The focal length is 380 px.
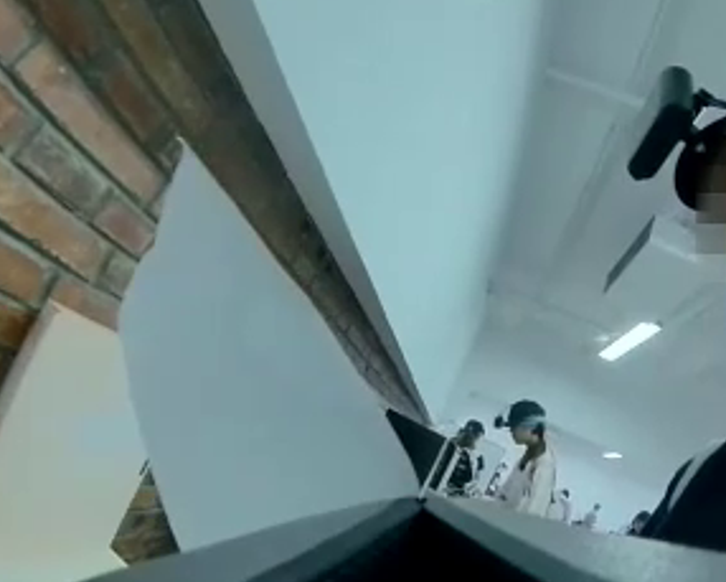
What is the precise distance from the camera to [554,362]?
4562 millimetres

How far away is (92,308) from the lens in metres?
0.464

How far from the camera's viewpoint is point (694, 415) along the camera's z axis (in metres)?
3.940

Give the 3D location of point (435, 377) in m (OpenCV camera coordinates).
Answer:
(0.518, 0.628, 2.690)

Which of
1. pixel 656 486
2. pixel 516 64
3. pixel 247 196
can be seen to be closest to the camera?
pixel 247 196

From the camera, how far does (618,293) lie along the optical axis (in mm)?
2615

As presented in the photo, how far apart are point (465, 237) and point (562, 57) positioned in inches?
43.63

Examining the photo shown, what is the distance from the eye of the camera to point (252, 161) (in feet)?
2.043

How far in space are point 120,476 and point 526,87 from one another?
1914 mm

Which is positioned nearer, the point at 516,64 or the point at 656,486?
the point at 516,64

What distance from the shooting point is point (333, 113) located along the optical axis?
0.515 meters

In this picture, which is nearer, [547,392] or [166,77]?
[166,77]

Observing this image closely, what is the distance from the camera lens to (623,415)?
4.605 metres

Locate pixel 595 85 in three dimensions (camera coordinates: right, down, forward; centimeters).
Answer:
(117.1, -108.4, 163.4)

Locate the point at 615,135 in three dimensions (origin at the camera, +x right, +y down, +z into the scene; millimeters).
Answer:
(1425, -910, 1839)

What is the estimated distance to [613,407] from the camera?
460.7 cm

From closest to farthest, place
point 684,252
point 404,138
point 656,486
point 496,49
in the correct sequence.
point 404,138 → point 496,49 → point 684,252 → point 656,486

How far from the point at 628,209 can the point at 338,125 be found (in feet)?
8.262

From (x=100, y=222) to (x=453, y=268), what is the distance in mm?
1451

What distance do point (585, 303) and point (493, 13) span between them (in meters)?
3.189

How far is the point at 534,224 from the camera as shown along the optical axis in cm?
285.3

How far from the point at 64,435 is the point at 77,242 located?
0.229 meters

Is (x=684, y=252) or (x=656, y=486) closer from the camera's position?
(x=684, y=252)
